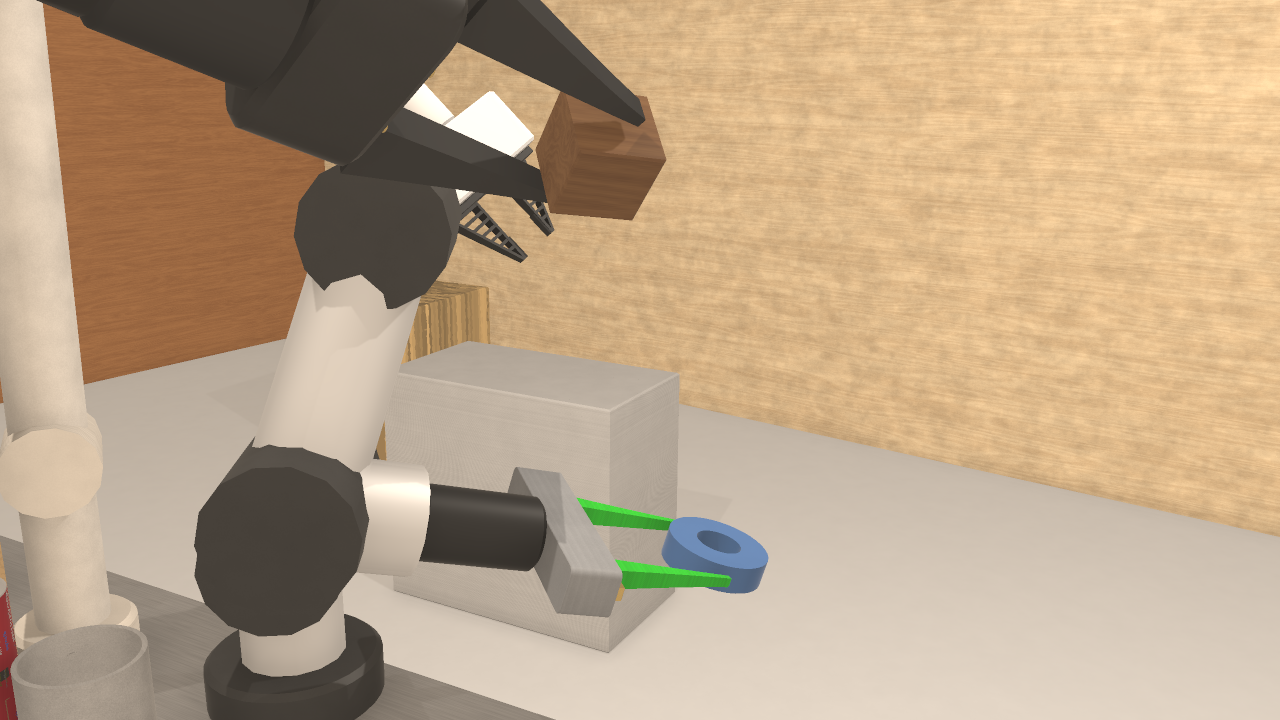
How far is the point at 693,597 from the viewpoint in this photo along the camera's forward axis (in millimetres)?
2602

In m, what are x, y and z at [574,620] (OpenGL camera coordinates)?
(-0.143, -0.570, -2.370)

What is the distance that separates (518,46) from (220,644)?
1.657 feet

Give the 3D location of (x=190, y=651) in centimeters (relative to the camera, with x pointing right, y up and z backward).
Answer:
(-33.1, -21.5, -79.9)

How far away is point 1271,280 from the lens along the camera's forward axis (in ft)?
9.388

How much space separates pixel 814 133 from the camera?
354.0cm

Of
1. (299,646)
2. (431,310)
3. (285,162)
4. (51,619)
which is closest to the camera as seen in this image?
(299,646)

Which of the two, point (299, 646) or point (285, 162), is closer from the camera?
point (299, 646)

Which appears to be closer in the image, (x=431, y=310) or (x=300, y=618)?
(x=300, y=618)

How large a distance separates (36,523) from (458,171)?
0.452m

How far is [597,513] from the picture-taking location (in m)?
0.749

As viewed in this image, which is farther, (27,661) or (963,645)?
(963,645)

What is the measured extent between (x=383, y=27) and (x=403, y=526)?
1.068ft

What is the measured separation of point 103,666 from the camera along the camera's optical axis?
25.85 inches

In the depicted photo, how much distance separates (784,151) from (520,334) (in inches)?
56.92

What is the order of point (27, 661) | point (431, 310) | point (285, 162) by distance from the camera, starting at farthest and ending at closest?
point (285, 162)
point (431, 310)
point (27, 661)

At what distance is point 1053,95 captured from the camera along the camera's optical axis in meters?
3.084

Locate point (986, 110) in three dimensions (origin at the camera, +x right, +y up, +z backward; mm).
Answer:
(1024, 737, -3202)

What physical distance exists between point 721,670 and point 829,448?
1464 millimetres

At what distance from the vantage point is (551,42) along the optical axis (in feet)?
1.425

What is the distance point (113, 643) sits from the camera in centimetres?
65.3

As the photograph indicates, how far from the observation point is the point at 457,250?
15.147ft

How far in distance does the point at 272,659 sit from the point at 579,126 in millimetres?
425
